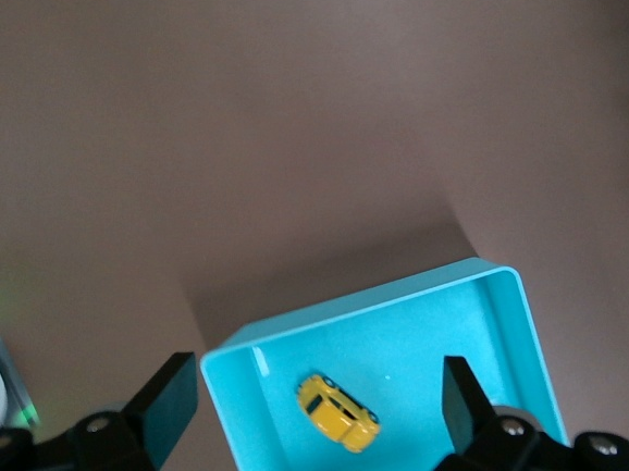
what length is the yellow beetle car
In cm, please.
~10.5 cm
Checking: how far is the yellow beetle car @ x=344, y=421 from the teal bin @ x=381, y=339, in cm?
~10.0 cm
